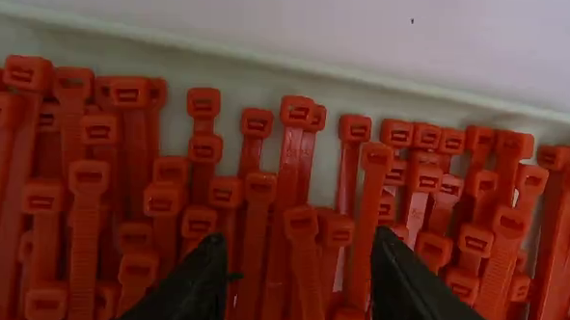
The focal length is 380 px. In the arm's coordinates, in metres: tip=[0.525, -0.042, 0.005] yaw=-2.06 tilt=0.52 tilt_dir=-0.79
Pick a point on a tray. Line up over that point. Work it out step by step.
Tray: pixel (271, 74)
Spot straight below the gripper: (292, 234)
Error right in the image ≈ -0.004 m
Error up in the image ≈ 0.046 m
Image right, in the arm's axes = (cos(yaw), sin(yaw)) = (cos(-2.06), sin(-2.06)) = (-0.470, -0.883)
Image up, in the arm's axes = (-sin(yaw), cos(yaw)) = (0.883, -0.470)
Move = error right · image right + error up · image up = -0.004 · (-0.470, -0.883) + 0.046 · (0.883, -0.470) = (0.042, -0.018) m
Target = tip + move = (0.525, -0.042) + (0.042, -0.018) = (0.567, -0.060) m
Length of the move = √(0.042² + (-0.018)²) = 0.046 m
Lined up to begin with (within 0.02 m)? 0.046 ≥ 0.02, so no
